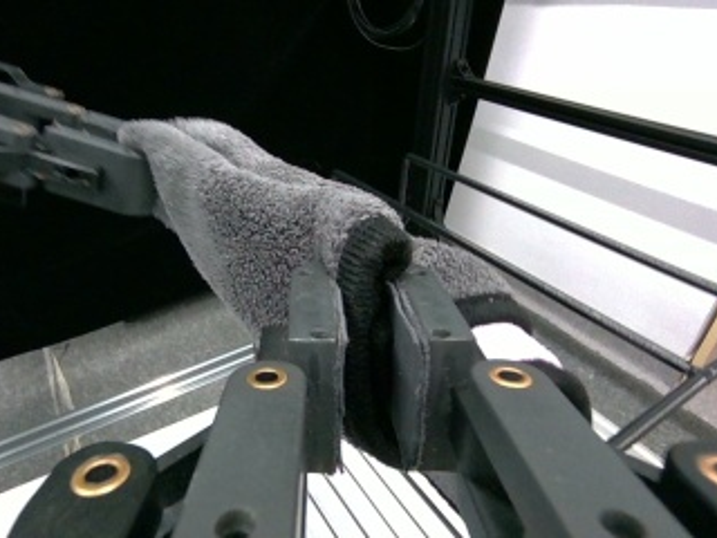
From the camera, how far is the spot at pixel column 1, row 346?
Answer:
Looks like 117.9 centimeters.
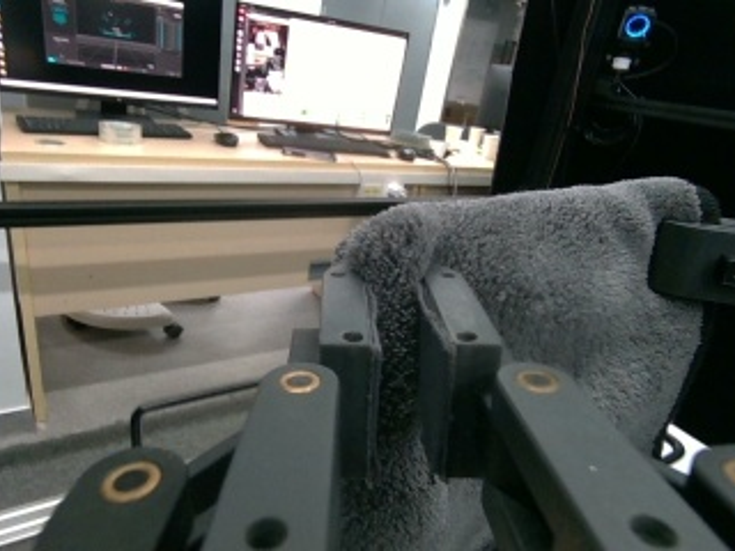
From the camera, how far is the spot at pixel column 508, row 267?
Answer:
Looks like 13.1 centimeters.
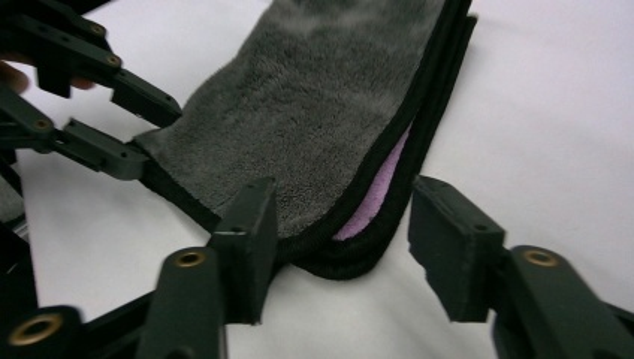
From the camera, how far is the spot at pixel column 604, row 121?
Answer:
Looks like 16.4 centimeters.
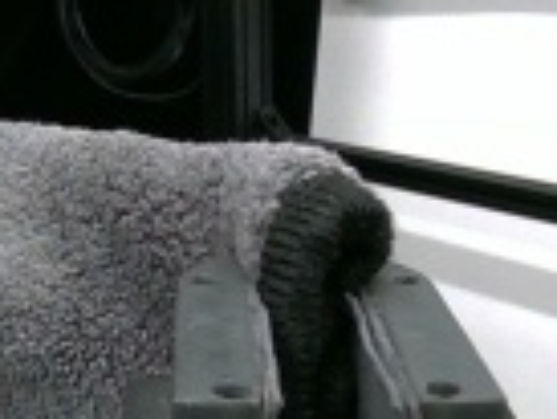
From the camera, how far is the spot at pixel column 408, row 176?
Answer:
Looks like 119.3 centimeters.
